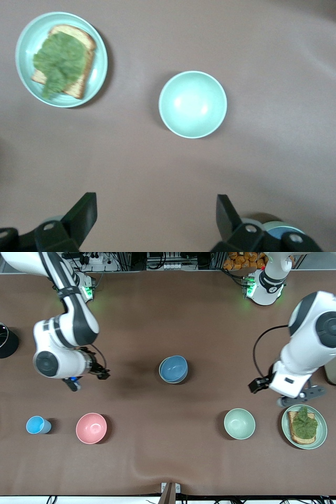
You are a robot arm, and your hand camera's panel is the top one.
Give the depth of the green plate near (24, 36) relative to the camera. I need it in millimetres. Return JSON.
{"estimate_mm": 435}
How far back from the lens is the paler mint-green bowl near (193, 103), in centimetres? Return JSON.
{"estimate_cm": 45.1}
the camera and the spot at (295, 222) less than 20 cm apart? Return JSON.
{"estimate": false}
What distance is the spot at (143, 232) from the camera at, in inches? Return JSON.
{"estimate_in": 19.9}
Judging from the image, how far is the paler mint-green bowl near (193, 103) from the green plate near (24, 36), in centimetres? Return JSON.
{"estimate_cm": 39.3}
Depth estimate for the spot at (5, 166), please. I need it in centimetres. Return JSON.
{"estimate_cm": 49.5}
